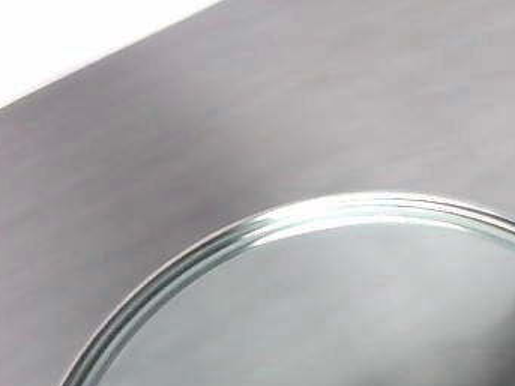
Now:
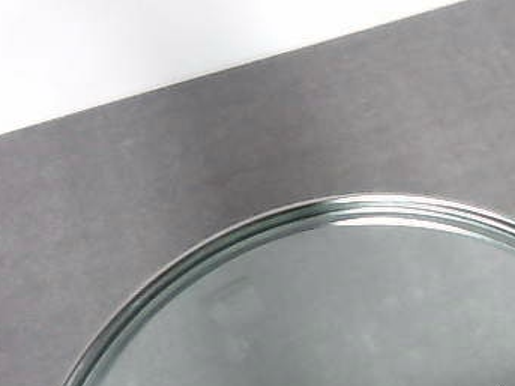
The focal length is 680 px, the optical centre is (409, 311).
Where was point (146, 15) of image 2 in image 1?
out of view
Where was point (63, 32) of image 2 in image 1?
out of view
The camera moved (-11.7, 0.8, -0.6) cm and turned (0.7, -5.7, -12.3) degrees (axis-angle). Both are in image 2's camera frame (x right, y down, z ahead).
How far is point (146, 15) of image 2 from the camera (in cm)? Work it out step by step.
Same point in image 1: out of view, so can't triangulate
Estimated depth ≈ 43.0 cm
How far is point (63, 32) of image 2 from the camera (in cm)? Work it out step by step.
Same point in image 1: out of view, so can't triangulate
Estimated depth ≈ 41.6 cm
